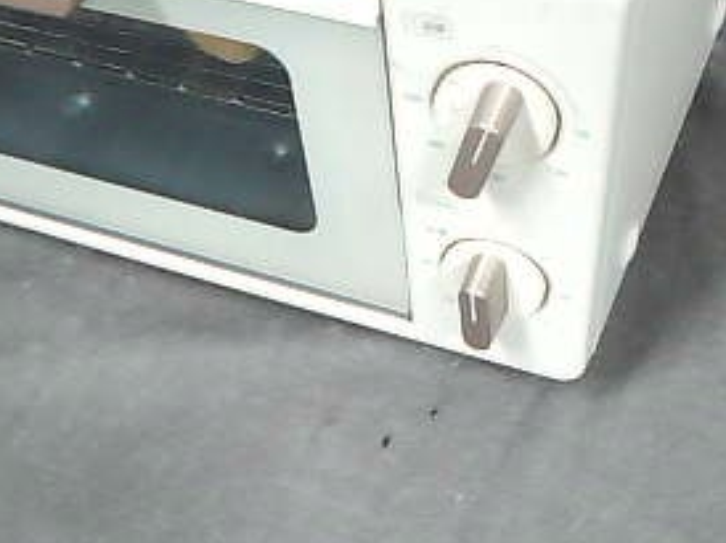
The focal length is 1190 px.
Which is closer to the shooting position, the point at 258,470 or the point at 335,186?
the point at 335,186

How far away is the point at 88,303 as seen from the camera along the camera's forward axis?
50.9 centimetres

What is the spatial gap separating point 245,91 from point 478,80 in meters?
0.089

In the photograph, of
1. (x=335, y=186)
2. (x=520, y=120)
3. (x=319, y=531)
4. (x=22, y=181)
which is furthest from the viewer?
(x=22, y=181)

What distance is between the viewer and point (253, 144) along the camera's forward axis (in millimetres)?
406

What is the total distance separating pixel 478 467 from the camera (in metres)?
0.444

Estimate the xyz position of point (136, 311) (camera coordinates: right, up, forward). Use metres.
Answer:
(-0.096, -0.017, 0.504)

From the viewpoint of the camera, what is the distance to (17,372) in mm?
489

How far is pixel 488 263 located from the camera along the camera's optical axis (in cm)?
38.4

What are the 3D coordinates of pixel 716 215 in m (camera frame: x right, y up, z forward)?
(0.144, 0.022, 0.505)

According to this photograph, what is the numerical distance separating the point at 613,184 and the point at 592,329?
0.074m

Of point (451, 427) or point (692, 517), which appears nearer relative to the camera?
point (692, 517)

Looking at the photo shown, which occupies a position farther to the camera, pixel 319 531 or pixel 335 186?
pixel 319 531

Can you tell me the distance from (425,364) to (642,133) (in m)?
0.133

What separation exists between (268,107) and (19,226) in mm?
200

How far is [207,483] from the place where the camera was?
450mm

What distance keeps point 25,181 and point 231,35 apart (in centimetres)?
16.9

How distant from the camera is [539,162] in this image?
1.138 feet

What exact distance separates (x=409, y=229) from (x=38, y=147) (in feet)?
0.544

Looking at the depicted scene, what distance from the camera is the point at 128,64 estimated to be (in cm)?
40.5

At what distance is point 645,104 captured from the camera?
36.6 centimetres

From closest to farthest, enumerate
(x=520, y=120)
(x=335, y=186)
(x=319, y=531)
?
1. (x=520, y=120)
2. (x=335, y=186)
3. (x=319, y=531)

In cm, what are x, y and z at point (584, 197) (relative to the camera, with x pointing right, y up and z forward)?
(6.3, 2.1, 35.2)
